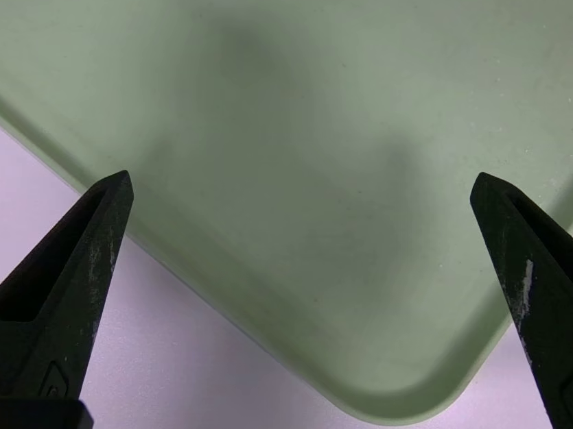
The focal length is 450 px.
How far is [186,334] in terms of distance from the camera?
0.18 m

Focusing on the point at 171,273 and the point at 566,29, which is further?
the point at 566,29

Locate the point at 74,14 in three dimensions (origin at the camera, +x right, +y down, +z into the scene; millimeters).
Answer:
(-93, -88, 187)

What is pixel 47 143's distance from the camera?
0.18m

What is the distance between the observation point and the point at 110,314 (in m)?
0.18

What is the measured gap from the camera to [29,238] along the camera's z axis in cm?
17.7

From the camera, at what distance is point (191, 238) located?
7.11 inches

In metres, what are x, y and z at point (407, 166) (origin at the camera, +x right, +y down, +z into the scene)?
(0.051, -0.021, 0.192)

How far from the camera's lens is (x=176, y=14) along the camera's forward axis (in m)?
0.19

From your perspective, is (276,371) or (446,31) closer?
(276,371)

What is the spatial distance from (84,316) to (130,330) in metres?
0.10

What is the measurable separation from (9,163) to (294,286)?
0.426 feet

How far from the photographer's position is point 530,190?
0.642 ft

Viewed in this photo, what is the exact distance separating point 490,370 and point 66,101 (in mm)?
209

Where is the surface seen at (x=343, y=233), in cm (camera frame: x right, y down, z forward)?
(2.3, 0.8, 18.7)

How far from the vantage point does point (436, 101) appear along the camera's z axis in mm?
197

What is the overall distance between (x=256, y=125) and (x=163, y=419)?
12.5 cm

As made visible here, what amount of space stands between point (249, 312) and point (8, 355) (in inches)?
4.78

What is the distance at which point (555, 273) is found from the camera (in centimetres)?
8.3

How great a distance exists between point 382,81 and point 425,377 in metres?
0.12
